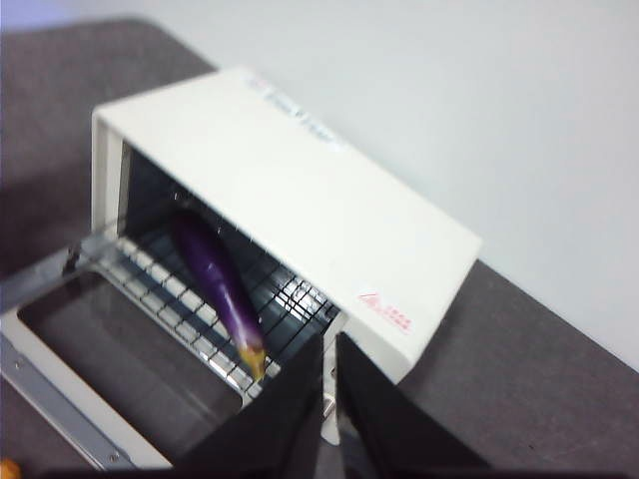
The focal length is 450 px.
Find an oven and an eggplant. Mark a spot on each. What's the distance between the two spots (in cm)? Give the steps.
Oven: pixel (300, 191), depth ≈ 43.9 cm
Eggplant: pixel (216, 274), depth ≈ 46.6 cm
Gap in the image plane ≈ 12.2 cm
Depth gap = 46.6 - 43.9 = 2.7 cm
Distance = √(gap in the image plane² + depth gap²) = √(12.2² + 2.7²) = 12.5 cm
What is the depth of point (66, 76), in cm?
74.9
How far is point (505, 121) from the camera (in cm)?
69.3
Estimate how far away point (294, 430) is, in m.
0.074
